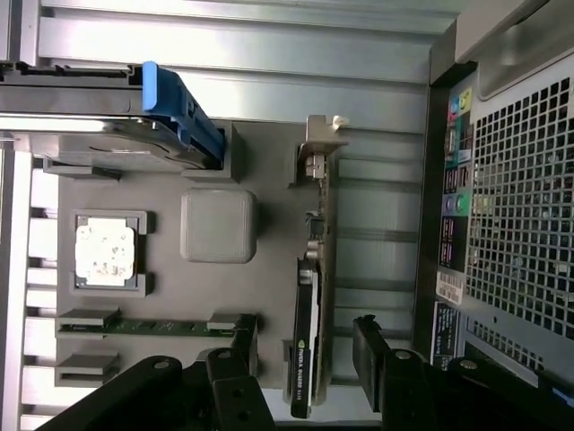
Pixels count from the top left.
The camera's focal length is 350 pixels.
**Question:** Find the distance between the point at [21, 270] and the camera. (Unit: cm)
**Answer:** 28.2

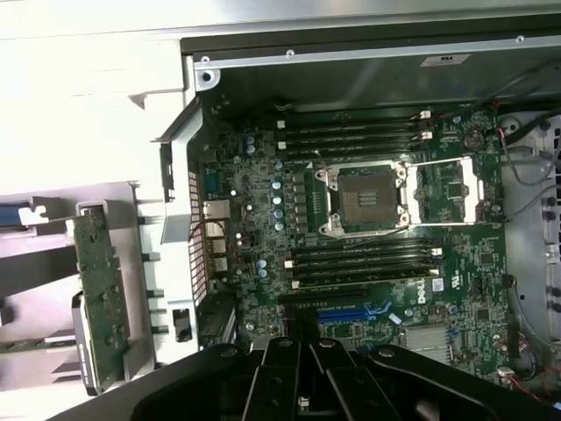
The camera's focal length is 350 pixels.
**Question:** Find the distance between the point at [138, 70] and the camera. (Unit: cm)
**Answer:** 20.0

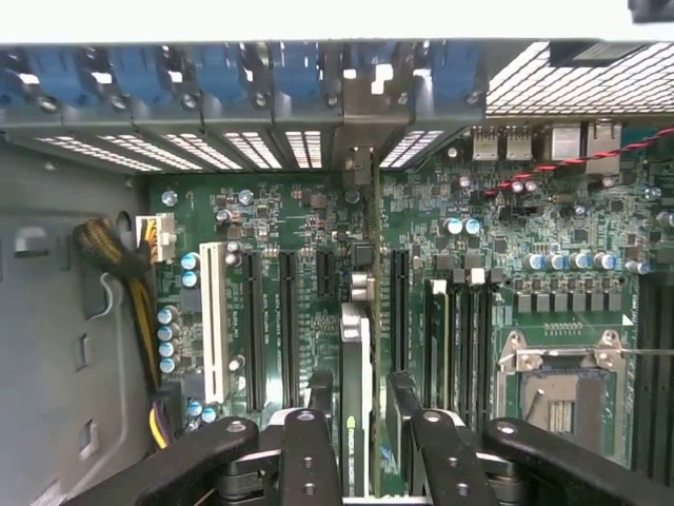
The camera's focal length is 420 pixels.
**Question:** Find the distance between the point at [461, 382] and the camera. (Unit: cm)
**Answer:** 23.7

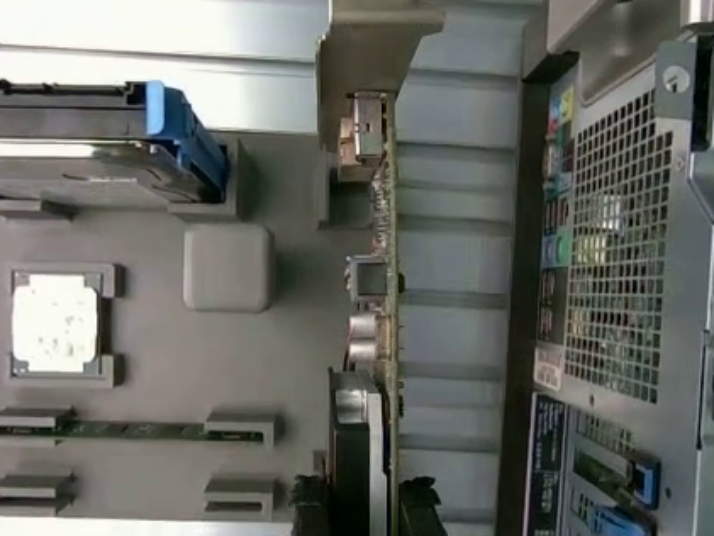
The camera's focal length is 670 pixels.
**Question:** Find the distance between the point at [689, 29] and the camera. (Unit: cm)
**Answer:** 21.8

